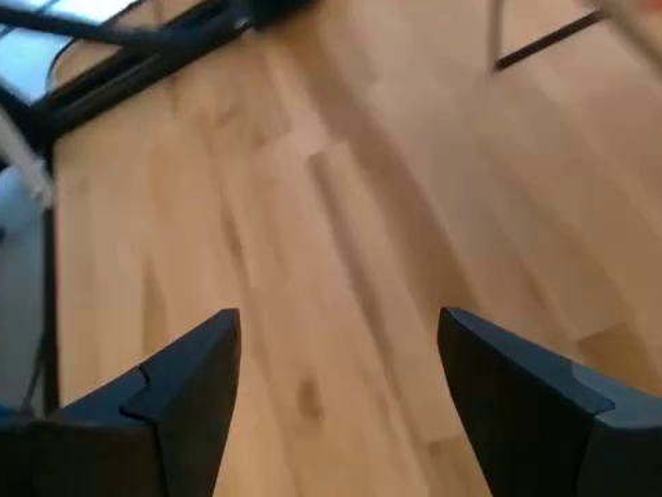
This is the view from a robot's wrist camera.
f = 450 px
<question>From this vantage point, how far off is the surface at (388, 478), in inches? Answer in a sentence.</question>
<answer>Measured from the camera, the surface at (388, 478) is 12.5 in away.</answer>
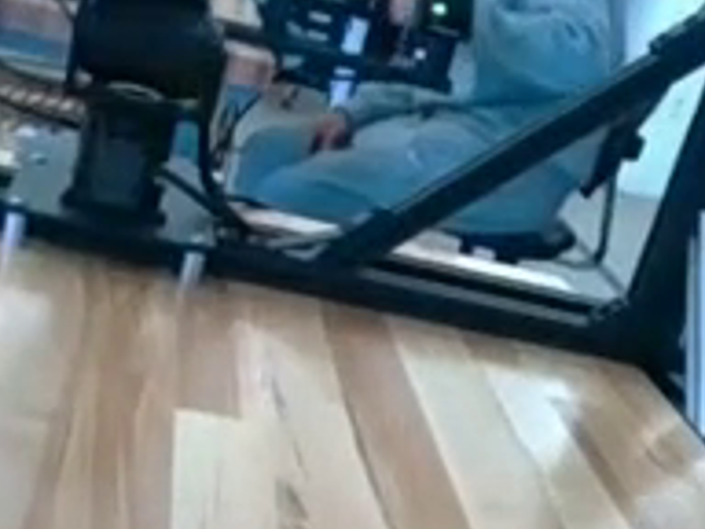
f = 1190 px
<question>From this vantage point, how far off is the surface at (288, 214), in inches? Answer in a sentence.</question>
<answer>Measured from the camera, the surface at (288, 214) is 32.0 in away.</answer>
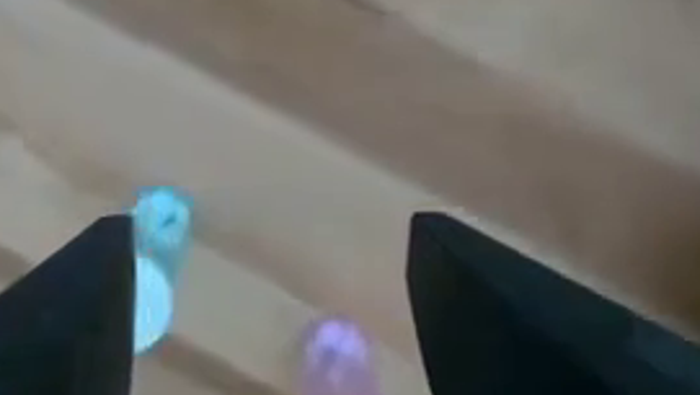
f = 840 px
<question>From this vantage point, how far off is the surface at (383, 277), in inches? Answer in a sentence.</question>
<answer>Measured from the camera, the surface at (383, 277) is 11.3 in away.</answer>
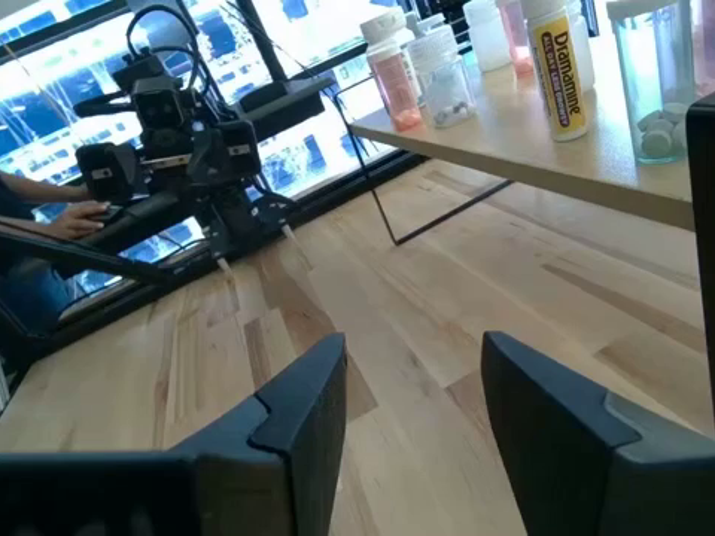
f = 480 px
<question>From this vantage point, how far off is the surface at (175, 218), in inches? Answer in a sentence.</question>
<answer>Measured from the camera, the surface at (175, 218) is 27.4 in away.</answer>
